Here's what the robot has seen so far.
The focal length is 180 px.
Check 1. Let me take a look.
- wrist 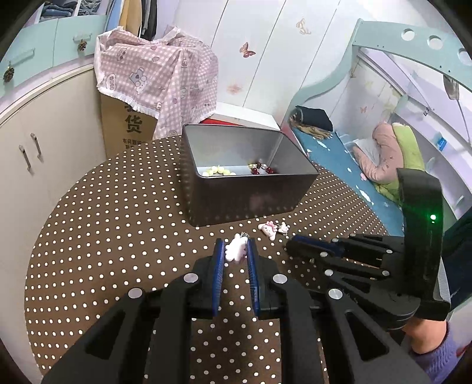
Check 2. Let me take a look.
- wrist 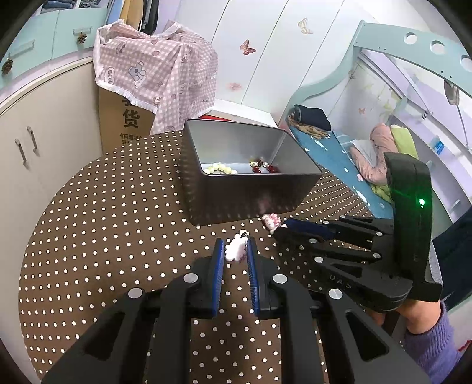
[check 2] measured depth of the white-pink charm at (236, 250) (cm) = 13.2
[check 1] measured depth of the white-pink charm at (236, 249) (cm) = 13.1
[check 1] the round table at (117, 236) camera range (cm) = 15.0
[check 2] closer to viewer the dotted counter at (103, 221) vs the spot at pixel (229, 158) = dotted counter at (103, 221)
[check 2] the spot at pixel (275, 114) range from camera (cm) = 149.4
